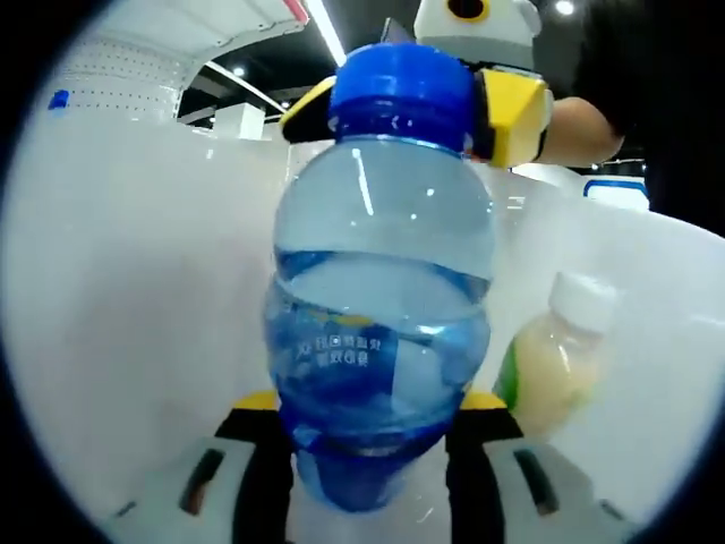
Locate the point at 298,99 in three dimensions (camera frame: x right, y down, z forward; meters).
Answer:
(-1.341, -3.290, 3.431)

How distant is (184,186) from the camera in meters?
0.084

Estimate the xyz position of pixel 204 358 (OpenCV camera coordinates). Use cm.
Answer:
(-8.5, 4.3, 9.6)

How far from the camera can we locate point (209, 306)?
103 millimetres

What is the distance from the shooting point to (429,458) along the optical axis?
0.493 ft

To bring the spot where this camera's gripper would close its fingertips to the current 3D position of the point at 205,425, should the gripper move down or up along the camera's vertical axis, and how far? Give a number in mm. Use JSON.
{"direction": "down", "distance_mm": 29}

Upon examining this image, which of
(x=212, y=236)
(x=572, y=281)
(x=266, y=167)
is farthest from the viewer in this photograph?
(x=266, y=167)

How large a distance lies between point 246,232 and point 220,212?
2.3 cm

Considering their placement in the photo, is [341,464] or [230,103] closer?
[341,464]

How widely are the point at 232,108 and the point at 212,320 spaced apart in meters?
4.772

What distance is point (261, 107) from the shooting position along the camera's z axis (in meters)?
3.424

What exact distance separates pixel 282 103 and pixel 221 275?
4.930m

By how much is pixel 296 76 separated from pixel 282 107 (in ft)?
3.357

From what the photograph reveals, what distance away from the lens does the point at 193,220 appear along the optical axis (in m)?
0.092

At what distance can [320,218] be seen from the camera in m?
0.055

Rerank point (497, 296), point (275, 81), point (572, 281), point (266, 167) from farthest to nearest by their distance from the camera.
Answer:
point (275, 81), point (497, 296), point (266, 167), point (572, 281)

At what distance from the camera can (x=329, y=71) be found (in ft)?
8.478

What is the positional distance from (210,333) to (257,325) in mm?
40

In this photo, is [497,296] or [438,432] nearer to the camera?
[438,432]

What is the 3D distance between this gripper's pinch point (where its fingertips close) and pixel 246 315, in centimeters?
7.8

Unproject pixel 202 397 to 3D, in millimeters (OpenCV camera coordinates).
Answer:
(-86, 63, 88)

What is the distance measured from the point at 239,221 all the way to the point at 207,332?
67 mm

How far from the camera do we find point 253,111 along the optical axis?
324.2cm

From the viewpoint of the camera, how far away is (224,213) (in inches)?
4.51

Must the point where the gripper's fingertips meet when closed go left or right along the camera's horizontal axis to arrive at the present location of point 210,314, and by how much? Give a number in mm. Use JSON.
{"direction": "left", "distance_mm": 81}

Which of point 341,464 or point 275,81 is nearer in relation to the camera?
point 341,464

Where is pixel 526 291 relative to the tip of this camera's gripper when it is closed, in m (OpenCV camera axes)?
(0.116, -0.038, 0.023)
